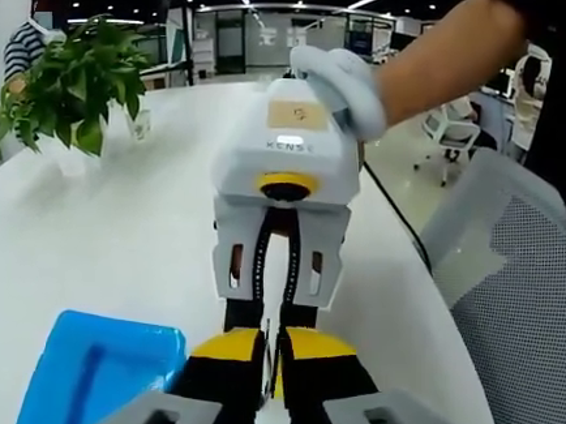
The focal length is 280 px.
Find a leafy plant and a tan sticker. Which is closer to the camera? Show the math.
Leafy plant: pixel (60, 99), depth: about 37.1 cm
Tan sticker: pixel (286, 115), depth: about 11.1 cm
Depths: 11.1 < 37.1
Closer: tan sticker
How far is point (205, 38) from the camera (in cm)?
520.4
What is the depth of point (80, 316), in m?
0.180
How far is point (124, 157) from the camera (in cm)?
59.8
